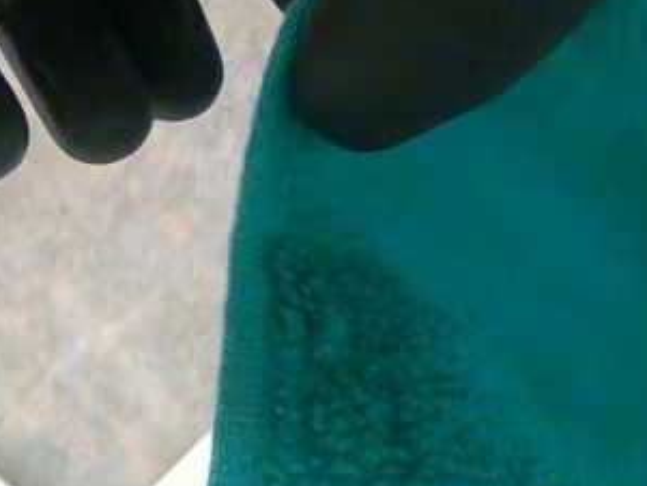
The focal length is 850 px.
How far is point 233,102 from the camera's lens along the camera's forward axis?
2.216 ft

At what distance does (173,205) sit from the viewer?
2.232 ft

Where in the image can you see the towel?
(538, 401)

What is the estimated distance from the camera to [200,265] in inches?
27.45

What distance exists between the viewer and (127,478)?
721 mm

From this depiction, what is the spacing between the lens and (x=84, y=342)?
2.256ft

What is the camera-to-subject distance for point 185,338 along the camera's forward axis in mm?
707

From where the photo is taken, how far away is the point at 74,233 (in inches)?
26.23

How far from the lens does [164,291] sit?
69.4 cm
